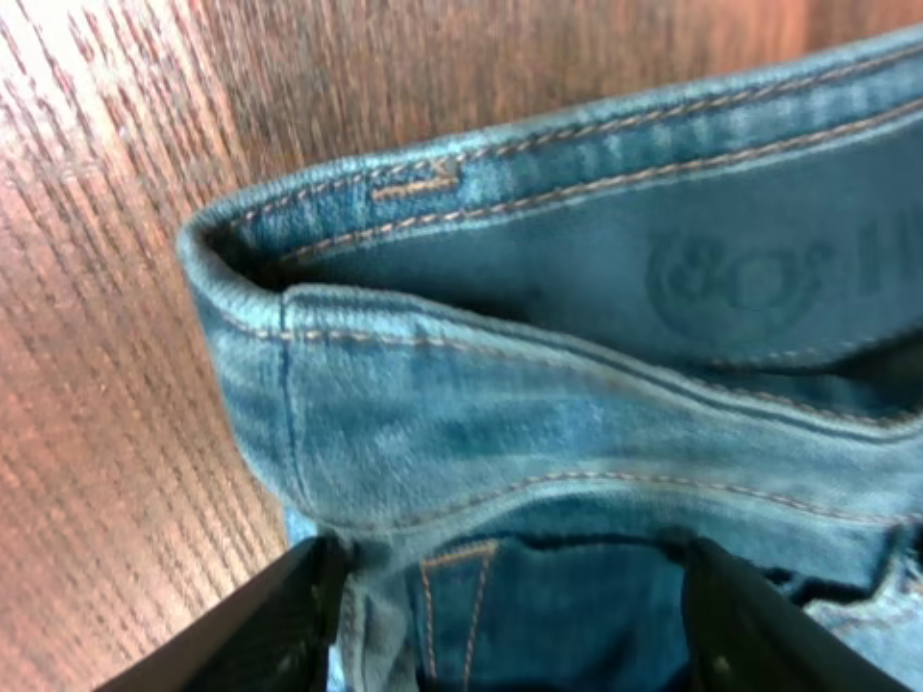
**Question:** Work out how much the end effector should move sideways and vertically to point at the denim. In m, please.
**Answer:** right 0.030 meters / up 0.038 meters

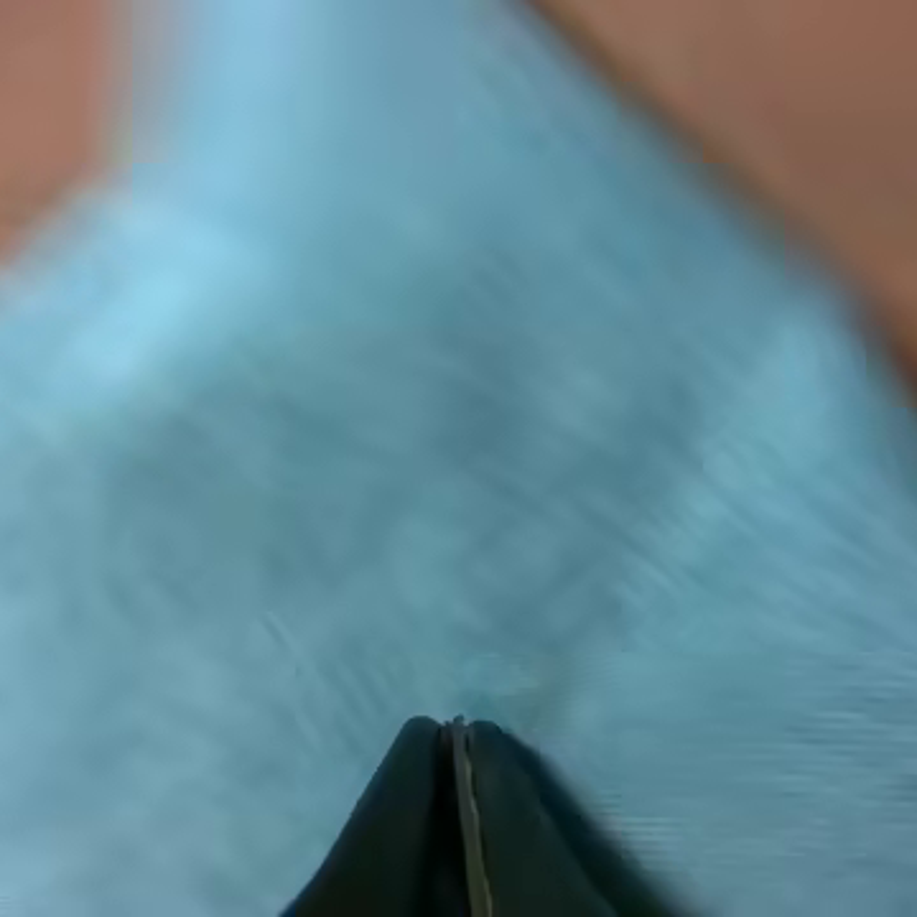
**Question:** Work out how much the end effector should move sideways and vertically to point at the pale blue cloth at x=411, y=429. In m, please.
**Answer:** left 0.008 meters / up 0.010 meters

